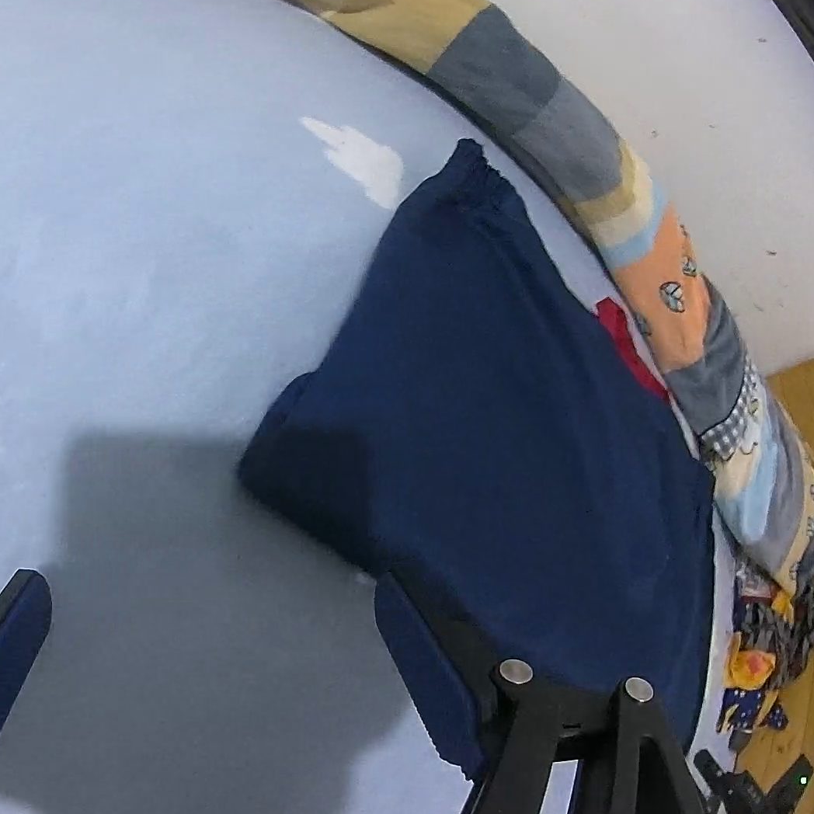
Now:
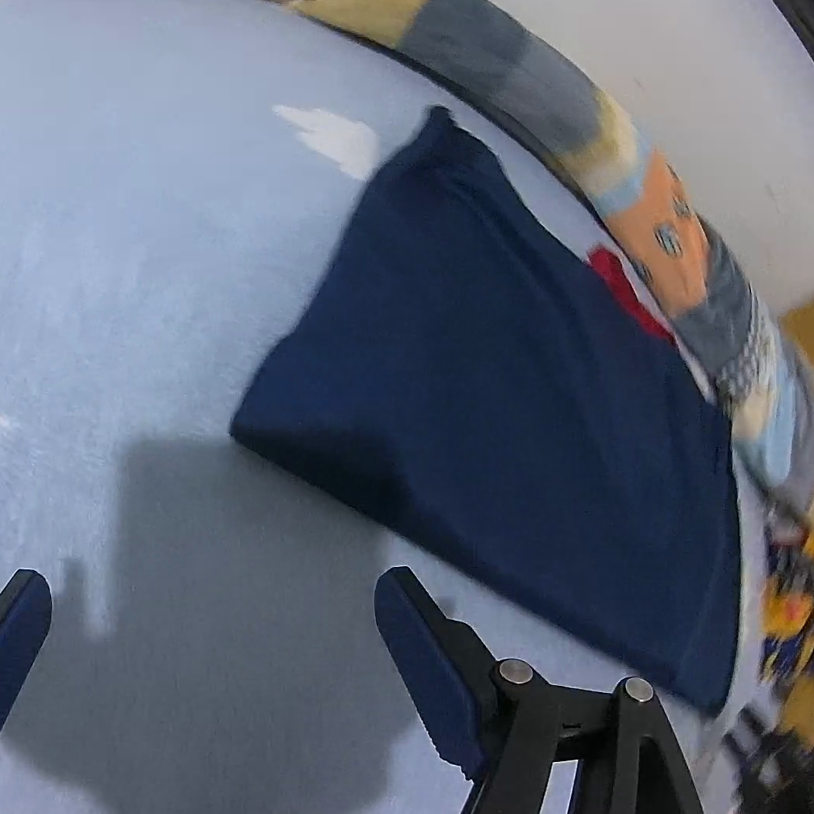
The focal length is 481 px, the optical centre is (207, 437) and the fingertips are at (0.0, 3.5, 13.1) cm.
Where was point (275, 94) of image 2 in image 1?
[300, 107]
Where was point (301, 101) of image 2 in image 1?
[329, 116]
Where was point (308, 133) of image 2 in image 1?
[334, 152]
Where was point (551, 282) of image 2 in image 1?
[564, 332]
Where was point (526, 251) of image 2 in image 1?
[543, 299]
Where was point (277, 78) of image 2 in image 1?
[303, 90]
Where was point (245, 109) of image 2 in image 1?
[266, 120]
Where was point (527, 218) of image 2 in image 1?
[547, 265]
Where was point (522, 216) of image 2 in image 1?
[543, 263]
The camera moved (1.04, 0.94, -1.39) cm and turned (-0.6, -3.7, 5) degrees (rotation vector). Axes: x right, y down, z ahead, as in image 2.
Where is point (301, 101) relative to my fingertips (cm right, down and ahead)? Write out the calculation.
In image 1: (329, 116)
Lens distortion: significant, but it mostly cancels in the depth
Without the rotation = (329, 116) rotated by (0.6, 3.7, -5) degrees = (334, 92)
Shift in x = 334 − 301 = 33 px
Pixels from centre = 334 − 207 = 127 px
Depth = (focal length × move right − pixels from centre × move ahead) / shift = (481 × 1.04 − 127 × (-1.39)) / 33 = (500.24 − (-176.53)) / 33 = 676.77 / 33 = 20.5 cm
Right of the camera ≈ 5.0 cm
Down from the camera ≈ -17.8 cm
From the fingertips = (right, down, depth) − fingertips = (5.0, -17.8, 20.5) − (0.0, 3.5, 13.1) = (5.0, -21.3, 7.4) cm
Would the fingertips close on that exact spot? no
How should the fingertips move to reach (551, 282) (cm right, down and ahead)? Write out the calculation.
In image 1: (564, 332)
Lens distortion: significant, but it mostly cancels in the depth
Without the rotation = (564, 332) rotated by (0.6, 3.7, -5) degrees = (604, 287)
Shift in x = 604 − 551 = 53 px
Pixels from centre = 604 − 207 = 397 px
Depth = (focal length × move right − pixels from centre × move ahead) / shift = (481 × 1.04 − 397 × (-1.39)) / 53 = (500.24 − (-551.83)) / 53 = 1052.07 / 53 = 19.9 cm
Right of the camera ≈ 18.5 cm
Down from the camera ≈ -8.3 cm
From the fingertips = (right, down, depth) − fingertips = (18.5, -8.3, 19.9) − (0.0, 3.5, 13.1) = (18.5, -11.8, 6.8) cm
Would the fingertips close on that exact spot? no
